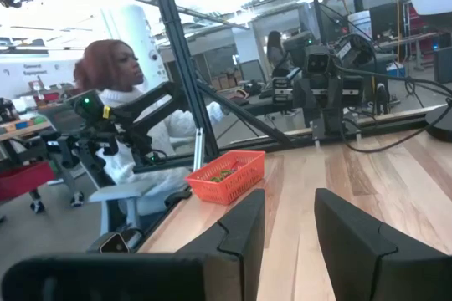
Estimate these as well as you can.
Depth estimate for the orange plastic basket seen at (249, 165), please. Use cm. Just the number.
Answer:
56.4
